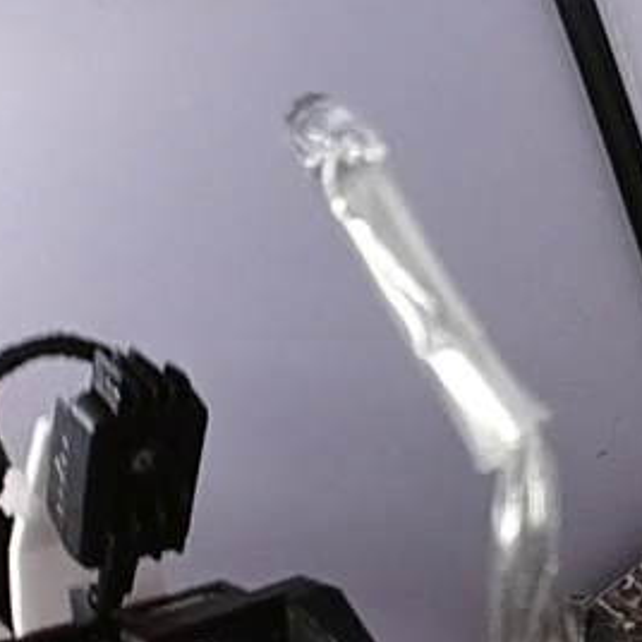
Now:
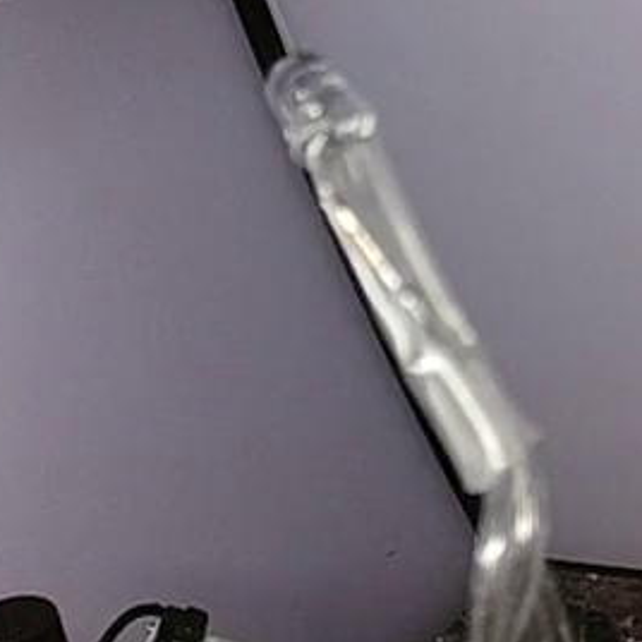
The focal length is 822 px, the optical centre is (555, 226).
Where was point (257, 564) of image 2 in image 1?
[438, 450]
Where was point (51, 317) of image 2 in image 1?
[212, 113]
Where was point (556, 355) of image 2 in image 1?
out of view
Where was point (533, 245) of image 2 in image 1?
out of view
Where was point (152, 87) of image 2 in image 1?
out of view
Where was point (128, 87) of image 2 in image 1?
out of view
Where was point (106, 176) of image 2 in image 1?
out of view
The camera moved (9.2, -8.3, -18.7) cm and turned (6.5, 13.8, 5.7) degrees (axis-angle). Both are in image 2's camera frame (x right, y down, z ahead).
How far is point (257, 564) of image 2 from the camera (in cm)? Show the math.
Same point in image 1: (438, 450)
Lens distortion: too large to triangulate
Depth ≈ 86.2 cm
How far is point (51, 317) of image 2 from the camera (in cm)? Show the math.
Same point in image 1: (212, 113)
Lens distortion: too large to triangulate
Depth ≈ 73.7 cm
